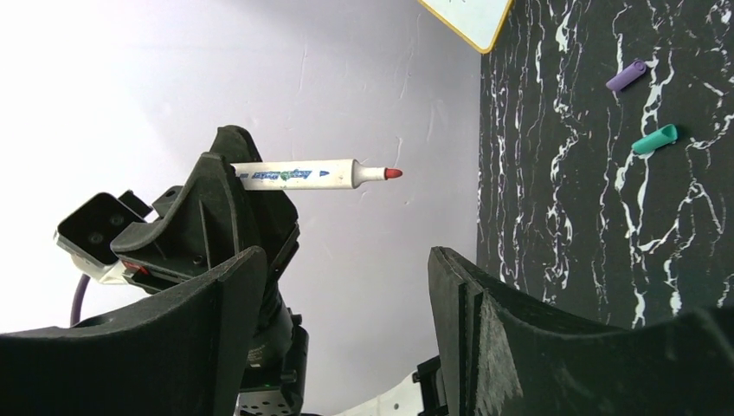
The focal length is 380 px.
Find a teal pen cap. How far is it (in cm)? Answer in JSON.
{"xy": [654, 139], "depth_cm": 27.9}
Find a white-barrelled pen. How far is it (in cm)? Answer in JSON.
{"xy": [312, 174], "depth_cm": 16.1}
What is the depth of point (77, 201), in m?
0.674
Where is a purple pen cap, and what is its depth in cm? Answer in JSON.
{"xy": [626, 75], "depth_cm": 31.1}
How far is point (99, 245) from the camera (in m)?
0.248
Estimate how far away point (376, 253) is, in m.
0.704
